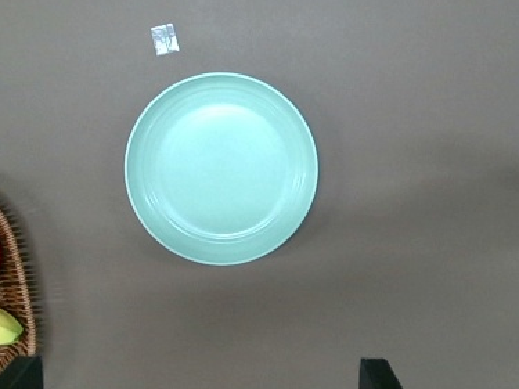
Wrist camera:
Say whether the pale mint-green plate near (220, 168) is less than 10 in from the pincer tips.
No.

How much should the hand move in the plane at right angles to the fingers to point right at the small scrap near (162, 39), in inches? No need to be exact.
left: 3, up: 6

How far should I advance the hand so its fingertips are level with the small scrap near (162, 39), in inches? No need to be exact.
16

